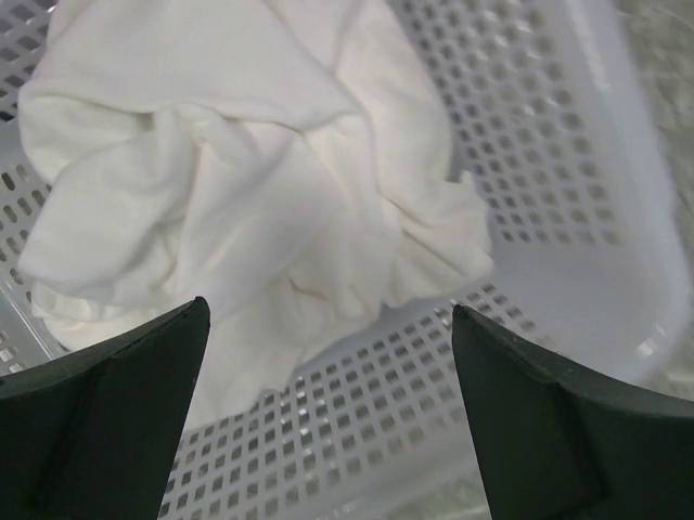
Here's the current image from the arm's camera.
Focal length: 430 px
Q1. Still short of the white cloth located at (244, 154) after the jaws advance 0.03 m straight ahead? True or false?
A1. true

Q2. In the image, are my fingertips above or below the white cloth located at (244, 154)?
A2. below

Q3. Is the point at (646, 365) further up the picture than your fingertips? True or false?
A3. false

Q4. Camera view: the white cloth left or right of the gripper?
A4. left

